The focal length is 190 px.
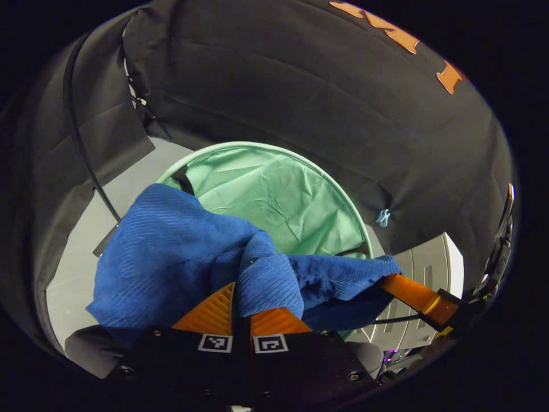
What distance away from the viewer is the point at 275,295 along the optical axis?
0.360 feet

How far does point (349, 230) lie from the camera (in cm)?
32.6

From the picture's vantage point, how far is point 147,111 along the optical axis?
53.1 cm

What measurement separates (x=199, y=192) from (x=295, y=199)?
7.43 inches

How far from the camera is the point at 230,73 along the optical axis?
454mm

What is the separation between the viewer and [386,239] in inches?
40.94

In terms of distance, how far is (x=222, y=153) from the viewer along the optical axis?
0.796 feet

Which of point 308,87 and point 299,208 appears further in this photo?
point 308,87

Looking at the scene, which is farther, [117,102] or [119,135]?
[119,135]

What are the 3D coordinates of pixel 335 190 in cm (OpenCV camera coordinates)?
(11.8, -3.2, 33.4)

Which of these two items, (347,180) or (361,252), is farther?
(347,180)

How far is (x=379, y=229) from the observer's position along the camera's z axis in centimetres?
109.6

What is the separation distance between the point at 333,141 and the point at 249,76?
0.43 metres

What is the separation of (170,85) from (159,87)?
0.05m

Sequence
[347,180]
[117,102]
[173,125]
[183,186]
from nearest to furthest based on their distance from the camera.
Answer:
[183,186], [117,102], [173,125], [347,180]

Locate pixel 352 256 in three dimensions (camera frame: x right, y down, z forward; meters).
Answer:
(0.144, 0.101, 0.299)

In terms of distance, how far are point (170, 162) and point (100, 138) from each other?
13.80 inches

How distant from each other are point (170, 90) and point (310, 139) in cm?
61.2

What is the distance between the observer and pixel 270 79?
0.48 m

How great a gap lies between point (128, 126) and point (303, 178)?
0.71m

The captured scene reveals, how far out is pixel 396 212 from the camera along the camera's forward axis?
996mm

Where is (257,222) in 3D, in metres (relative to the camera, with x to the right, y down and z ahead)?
(-0.038, 0.044, 0.420)

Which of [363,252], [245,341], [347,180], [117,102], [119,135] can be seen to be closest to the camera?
[245,341]
